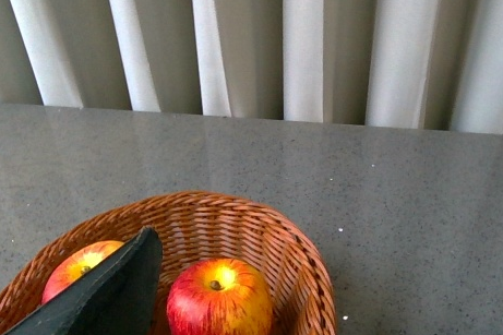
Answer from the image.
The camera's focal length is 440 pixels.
1. Determine the displacement, expressed in the gripper frame, that brings the fingertips to the red apple @ (218, 311). Round it.
The fingertips need to go 6cm to the left, 16cm down and 11cm forward.
